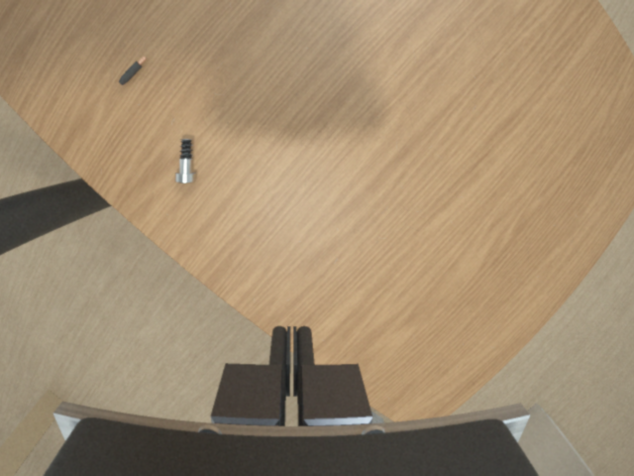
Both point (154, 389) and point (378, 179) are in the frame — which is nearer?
point (378, 179)

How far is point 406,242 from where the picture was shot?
0.437 m

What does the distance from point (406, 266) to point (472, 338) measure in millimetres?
162

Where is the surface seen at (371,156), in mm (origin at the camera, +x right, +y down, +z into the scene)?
(64, -93, 407)

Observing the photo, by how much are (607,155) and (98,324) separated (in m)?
1.677

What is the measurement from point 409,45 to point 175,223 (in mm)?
350

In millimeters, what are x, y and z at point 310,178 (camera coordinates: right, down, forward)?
(-7, -68, 410)

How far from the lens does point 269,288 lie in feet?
1.452

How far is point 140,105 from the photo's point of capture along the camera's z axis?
0.374 meters

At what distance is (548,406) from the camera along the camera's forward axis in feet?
5.135

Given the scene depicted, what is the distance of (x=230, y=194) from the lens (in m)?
0.410

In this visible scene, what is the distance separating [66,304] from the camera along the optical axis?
126.1 cm

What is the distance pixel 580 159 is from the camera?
421 mm

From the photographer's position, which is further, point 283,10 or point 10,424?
point 10,424

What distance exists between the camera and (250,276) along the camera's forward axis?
17.21 inches

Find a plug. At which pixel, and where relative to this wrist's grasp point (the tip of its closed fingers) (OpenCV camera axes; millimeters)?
(132, 71), offset (-203, -231, 225)

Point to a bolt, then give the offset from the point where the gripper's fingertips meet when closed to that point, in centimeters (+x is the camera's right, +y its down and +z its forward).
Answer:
[185, 164], offset (-13.6, -11.9, 25.0)

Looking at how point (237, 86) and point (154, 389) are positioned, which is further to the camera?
point (154, 389)

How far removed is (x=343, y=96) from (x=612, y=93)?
1.405 ft
